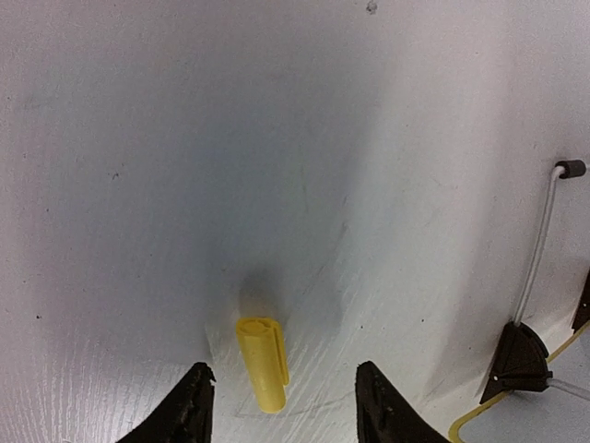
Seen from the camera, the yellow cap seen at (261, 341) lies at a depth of 91 mm.
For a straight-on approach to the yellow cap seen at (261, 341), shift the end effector 8 mm to the left and 13 mm up.
